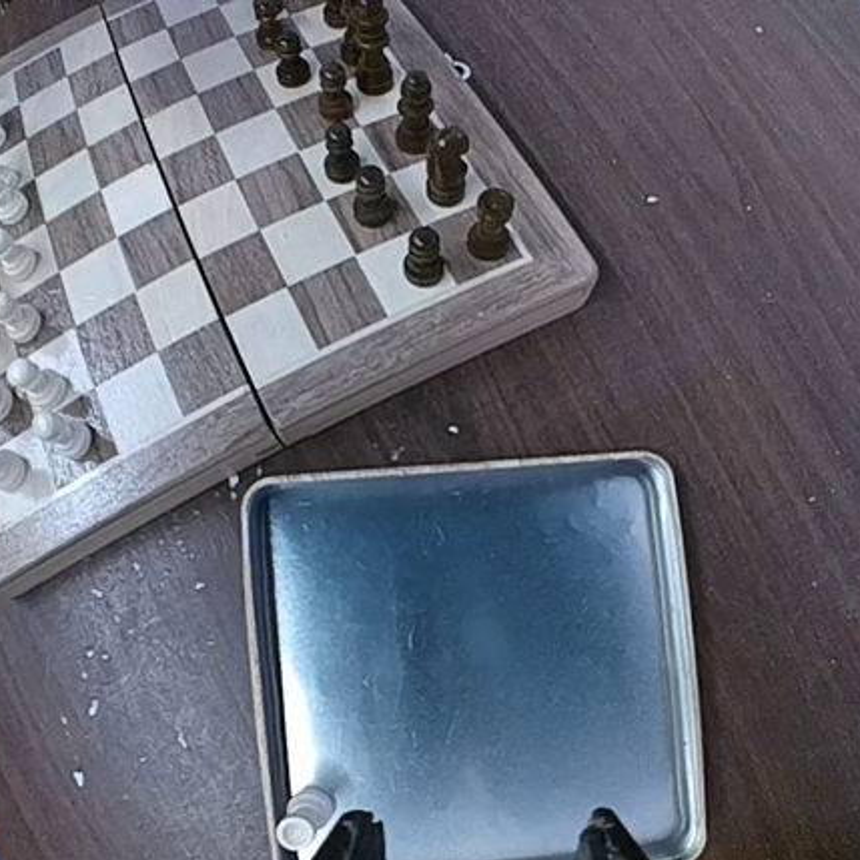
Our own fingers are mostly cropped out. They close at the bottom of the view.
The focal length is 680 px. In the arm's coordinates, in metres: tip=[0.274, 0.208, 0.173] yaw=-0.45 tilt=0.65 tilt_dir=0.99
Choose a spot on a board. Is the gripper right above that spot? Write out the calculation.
Board: at (211, 291)
Where the gripper would land: (438, 718)
Error right in the image ~ -0.090 m
Error up in the image ~ 0.163 m
Image right, in the arm's axes = (cos(yaw), sin(yaw)) = (cos(-0.45), sin(-0.45)) = (0.900, -0.435)
Image up, in the arm's axes = (-sin(yaw), cos(yaw)) = (0.435, 0.900)
Move = error right * image right + error up * image up = -0.090 * (0.900, -0.435) + 0.163 * (0.435, 0.900) = (-0.010, 0.186) m
New position = tip + move = (0.274, 0.208) + (-0.010, 0.186) = (0.264, 0.394) m
Distance to move = sqrt((-0.010)**2 + 0.186**2) = 0.186 m
Lined up (within 0.02 m)? 0.186 >= 0.02, so no
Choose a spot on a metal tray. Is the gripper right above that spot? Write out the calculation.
Metal tray: at (474, 652)
Where the gripper would land: (438, 718)
Error right in the image ~ 0.014 m
Error up in the image ~ 0.026 m
Image right, in the arm's axes = (cos(yaw), sin(yaw)) = (cos(-0.45), sin(-0.45)) = (0.900, -0.435)
Image up, in the arm's axes = (-sin(yaw), cos(yaw)) = (0.435, 0.900)
Move = error right * image right + error up * image up = 0.014 * (0.900, -0.435) + 0.026 * (0.435, 0.900) = (0.024, 0.017) m
New position = tip + move = (0.274, 0.208) + (0.024, 0.017) = (0.298, 0.225) m
Distance to move = sqrt(0.024**2 + 0.017**2) = 0.029 m
Lined up (within 0.02 m)? 0.029 >= 0.02, so no
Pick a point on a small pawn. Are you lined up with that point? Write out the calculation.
Small pawn: at (65, 436)
Where the gripper would land: (438, 718)
Error right in the image ~ -0.138 m
Error up in the image ~ 0.099 m
Image right, in the arm's axes = (cos(yaw), sin(yaw)) = (cos(-0.45), sin(-0.45)) = (0.900, -0.435)
Image up, in the arm's axes = (-sin(yaw), cos(yaw)) = (0.435, 0.900)
Move = error right * image right + error up * image up = -0.138 * (0.900, -0.435) + 0.099 * (0.435, 0.900) = (-0.081, 0.149) m
New position = tip + move = (0.274, 0.208) + (-0.081, 0.149) = (0.193, 0.357) m
Distance to move = sqrt((-0.081)**2 + 0.149**2) = 0.170 m
Lined up (within 0.02 m)? 0.170 >= 0.02, so no
